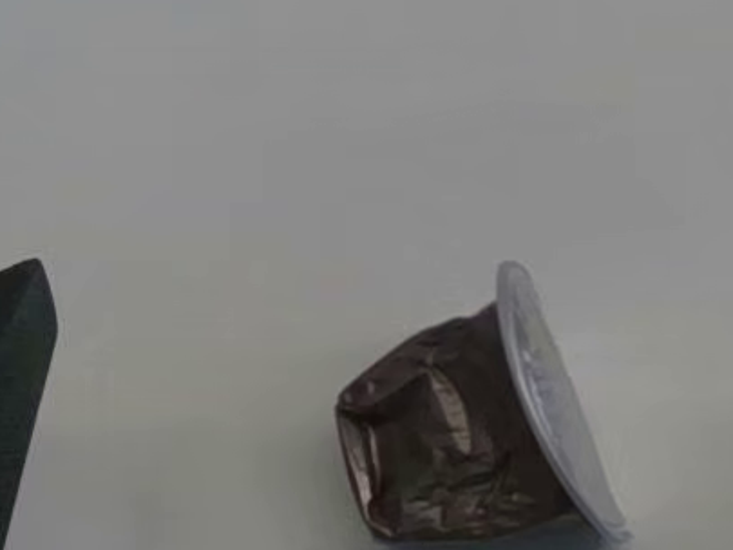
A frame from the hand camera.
Q1. Pixel (0, 455): less than 7 cm from camera?
A1. No.

Q2. How far is the counter seen at (404, 8) from where the picture was taken? [cm]
A2. 18.6 cm.

Q3. Based on this photo, what's the distance between pixel (505, 134) and the counter seen at (404, 8)? [cm]
A3. 2.8 cm.

Q4. From where the camera stands, is pixel (80, 60) or pixel (724, 493) closer?
A4. Pixel (724, 493).

